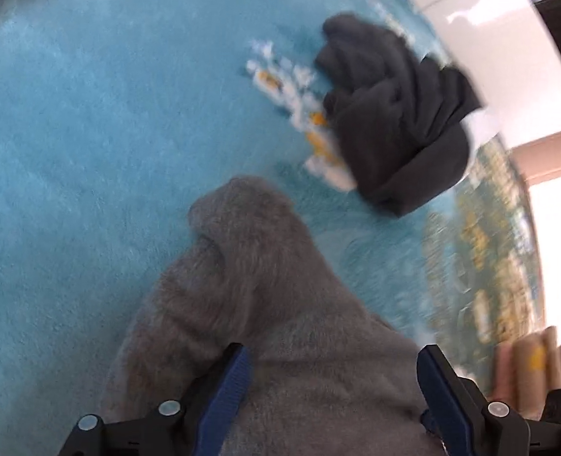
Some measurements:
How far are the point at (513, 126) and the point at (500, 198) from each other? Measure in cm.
It's about 121.8 cm.

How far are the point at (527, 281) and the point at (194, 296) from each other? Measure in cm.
It's about 93.7 cm.

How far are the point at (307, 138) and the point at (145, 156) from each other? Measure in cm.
It's about 15.1 cm.

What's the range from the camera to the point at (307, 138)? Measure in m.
I'd estimate 0.277 m.

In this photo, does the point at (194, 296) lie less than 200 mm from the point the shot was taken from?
yep

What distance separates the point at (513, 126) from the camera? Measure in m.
That's 1.387 m.

